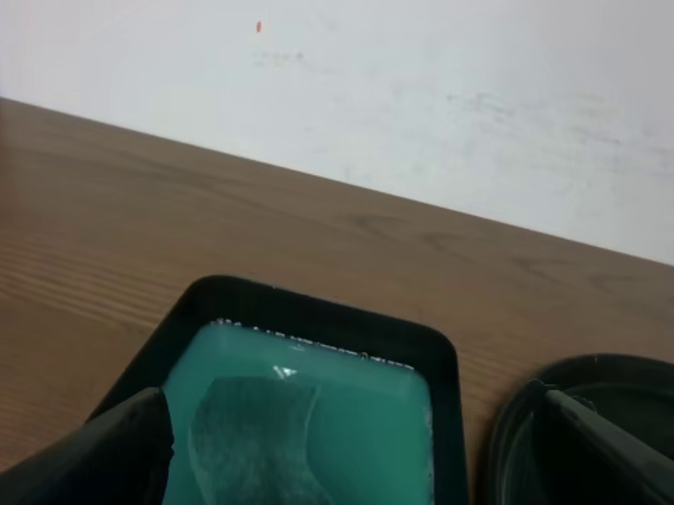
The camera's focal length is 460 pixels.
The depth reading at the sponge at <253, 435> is 23.7 cm.
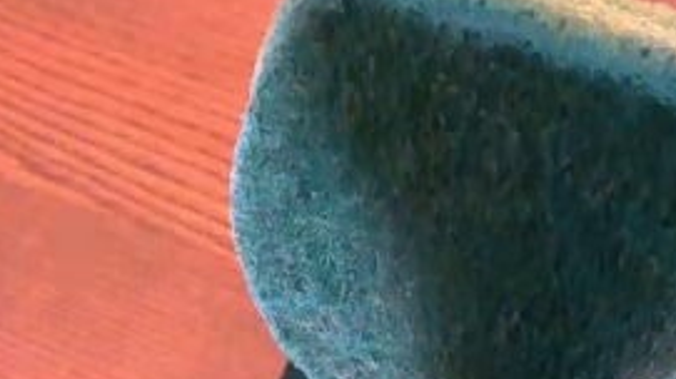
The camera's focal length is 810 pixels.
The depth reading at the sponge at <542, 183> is 7.7 cm.
